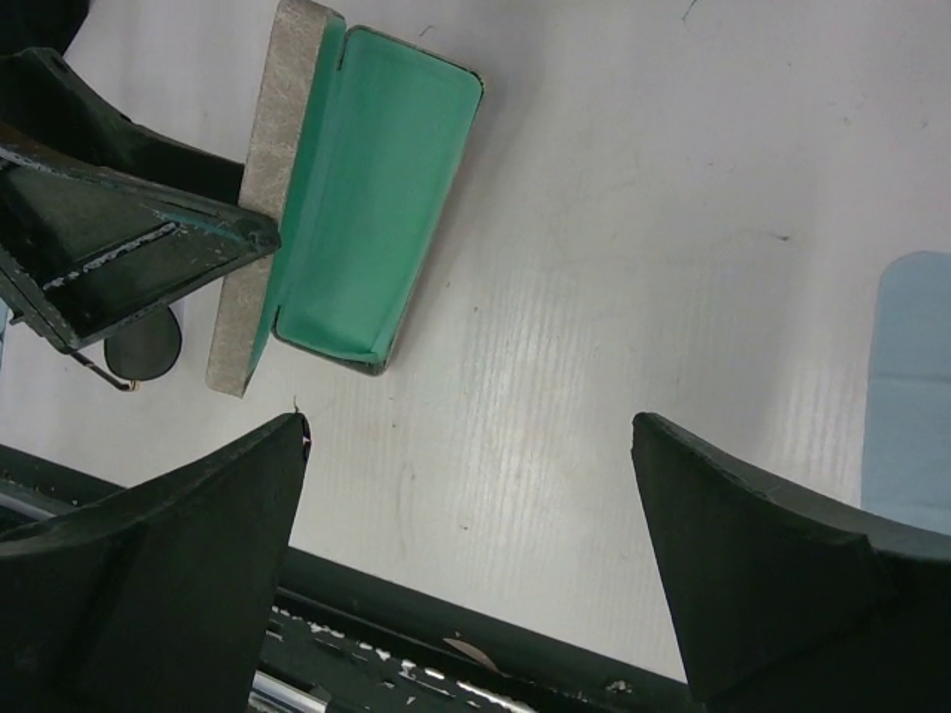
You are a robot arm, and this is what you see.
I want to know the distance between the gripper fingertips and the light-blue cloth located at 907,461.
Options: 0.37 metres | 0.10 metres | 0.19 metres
0.19 metres

